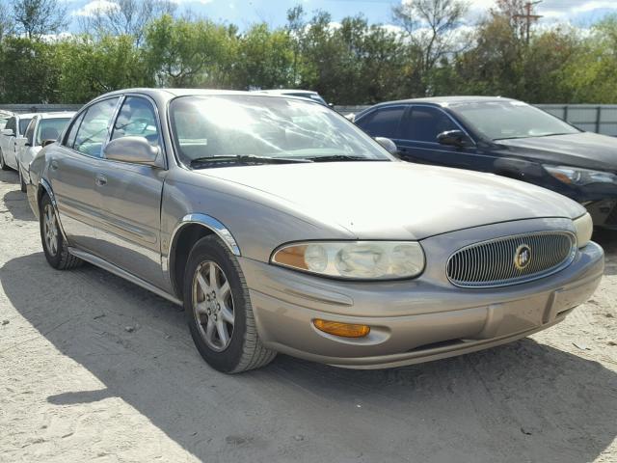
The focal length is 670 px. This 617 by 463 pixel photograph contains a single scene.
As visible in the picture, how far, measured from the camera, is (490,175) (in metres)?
4.36

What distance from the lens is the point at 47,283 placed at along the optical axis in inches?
221

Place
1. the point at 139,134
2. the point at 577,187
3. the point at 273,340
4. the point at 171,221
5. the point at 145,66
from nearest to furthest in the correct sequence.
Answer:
the point at 273,340 < the point at 171,221 < the point at 139,134 < the point at 577,187 < the point at 145,66

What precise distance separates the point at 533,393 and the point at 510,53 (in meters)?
45.7

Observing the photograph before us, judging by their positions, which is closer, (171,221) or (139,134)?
(171,221)

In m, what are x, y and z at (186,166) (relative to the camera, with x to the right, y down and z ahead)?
(-0.72, -0.39, 3.99)

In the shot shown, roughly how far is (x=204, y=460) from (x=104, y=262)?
8.35 feet

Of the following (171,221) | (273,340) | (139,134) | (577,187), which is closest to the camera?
(273,340)

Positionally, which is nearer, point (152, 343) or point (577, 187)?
point (152, 343)

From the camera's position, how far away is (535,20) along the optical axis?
155ft

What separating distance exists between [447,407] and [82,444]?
1687 mm

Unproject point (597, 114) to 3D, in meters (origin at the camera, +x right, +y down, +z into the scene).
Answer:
(12.82, -5.20, 29.86)

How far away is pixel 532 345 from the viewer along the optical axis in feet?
13.3

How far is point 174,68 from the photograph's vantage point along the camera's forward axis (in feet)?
149

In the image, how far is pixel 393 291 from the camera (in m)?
2.94

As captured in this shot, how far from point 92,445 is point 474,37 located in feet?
160

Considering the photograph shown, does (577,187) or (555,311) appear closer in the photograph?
(555,311)

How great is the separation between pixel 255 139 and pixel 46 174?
8.37 feet

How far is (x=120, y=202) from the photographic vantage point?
4473 millimetres

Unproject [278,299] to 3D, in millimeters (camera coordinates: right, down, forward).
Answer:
(-141, 316, 3129)

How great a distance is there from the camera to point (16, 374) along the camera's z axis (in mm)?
3701

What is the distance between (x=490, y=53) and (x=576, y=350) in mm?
45307

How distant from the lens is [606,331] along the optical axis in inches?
171
